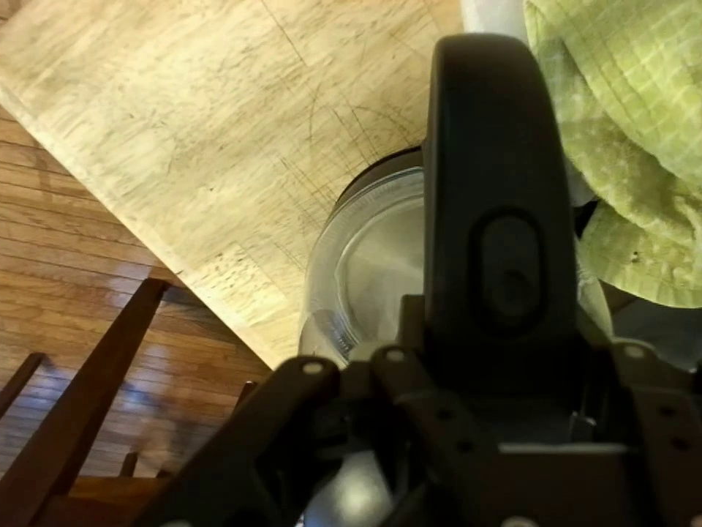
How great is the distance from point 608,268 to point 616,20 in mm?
128

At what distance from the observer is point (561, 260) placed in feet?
0.433

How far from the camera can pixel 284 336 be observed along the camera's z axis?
16.61 inches

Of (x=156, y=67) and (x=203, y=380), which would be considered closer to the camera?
(x=156, y=67)

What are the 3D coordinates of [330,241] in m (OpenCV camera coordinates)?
(-0.008, -0.010, 0.232)

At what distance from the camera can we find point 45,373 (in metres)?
1.831

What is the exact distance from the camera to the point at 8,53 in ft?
1.061

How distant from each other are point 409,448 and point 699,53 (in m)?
0.227

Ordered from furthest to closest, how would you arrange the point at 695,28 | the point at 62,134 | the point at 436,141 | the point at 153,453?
the point at 153,453
the point at 62,134
the point at 695,28
the point at 436,141

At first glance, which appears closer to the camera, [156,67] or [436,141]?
[436,141]

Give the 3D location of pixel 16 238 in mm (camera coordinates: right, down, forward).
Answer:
(-907, -69, 1537)

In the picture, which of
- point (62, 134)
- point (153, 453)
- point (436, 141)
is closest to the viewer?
point (436, 141)

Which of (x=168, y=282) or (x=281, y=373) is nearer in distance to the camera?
(x=281, y=373)

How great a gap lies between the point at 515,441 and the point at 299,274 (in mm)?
269

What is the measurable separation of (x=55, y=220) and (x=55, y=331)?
41.5 centimetres

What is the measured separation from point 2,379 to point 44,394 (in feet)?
0.439

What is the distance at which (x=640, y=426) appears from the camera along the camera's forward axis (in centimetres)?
8.9

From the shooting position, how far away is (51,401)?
1.899m

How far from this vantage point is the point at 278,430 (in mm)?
99

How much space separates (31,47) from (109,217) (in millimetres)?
1239

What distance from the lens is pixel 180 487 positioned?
8.7 centimetres

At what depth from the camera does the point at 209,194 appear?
359 millimetres

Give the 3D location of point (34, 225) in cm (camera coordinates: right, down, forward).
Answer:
(-84.4, -10.3, 150.6)
